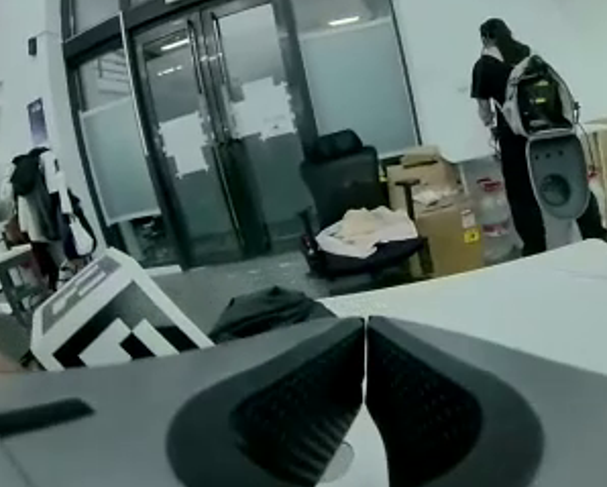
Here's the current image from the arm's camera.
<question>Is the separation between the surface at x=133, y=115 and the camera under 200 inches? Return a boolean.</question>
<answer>True</answer>
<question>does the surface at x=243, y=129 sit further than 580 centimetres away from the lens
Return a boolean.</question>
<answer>False</answer>
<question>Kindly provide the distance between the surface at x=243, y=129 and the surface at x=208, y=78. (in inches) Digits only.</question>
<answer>22.9</answer>
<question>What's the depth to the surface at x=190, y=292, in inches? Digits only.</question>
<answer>112.5</answer>
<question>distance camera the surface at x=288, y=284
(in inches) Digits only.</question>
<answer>100.6</answer>
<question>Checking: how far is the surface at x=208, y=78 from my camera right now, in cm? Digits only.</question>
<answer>257.4</answer>
